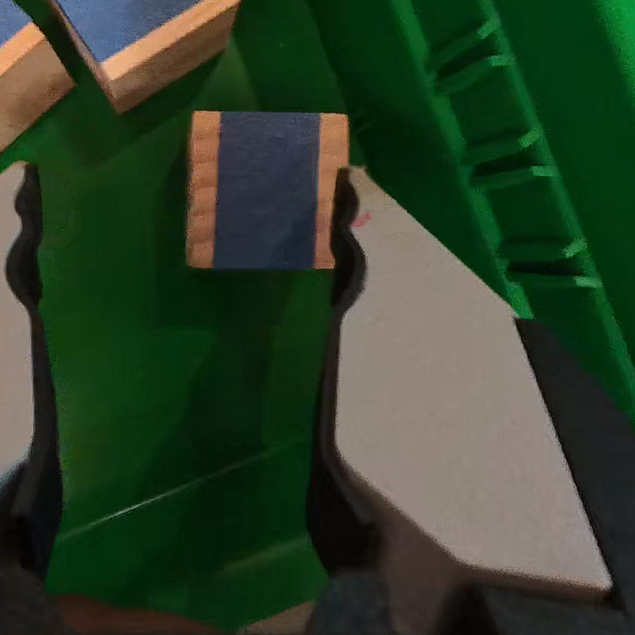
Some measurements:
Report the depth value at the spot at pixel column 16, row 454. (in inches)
About 2.7 in
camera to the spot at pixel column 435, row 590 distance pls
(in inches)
About 2.8 in
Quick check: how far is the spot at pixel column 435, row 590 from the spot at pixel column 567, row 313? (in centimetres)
About 9.6 cm
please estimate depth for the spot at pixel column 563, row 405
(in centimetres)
About 8.8 cm
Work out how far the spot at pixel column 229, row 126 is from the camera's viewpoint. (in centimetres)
About 15.4 cm
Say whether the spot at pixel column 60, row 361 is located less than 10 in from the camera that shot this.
Yes
